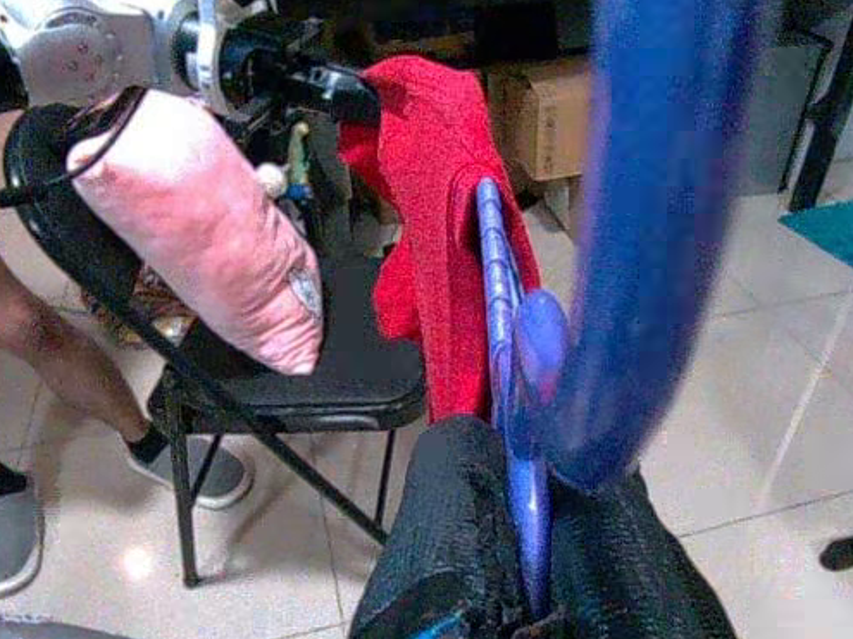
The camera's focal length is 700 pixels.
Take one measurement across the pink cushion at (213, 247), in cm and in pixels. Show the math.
Real span ~ 16.0 cm
Edges: (173, 288), (266, 196)
Span in pixels = sqrt((266 - 173)**2 + (288 - 196)**2) = 131 px
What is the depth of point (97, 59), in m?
0.372
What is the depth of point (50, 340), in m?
1.029
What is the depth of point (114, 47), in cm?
37.7
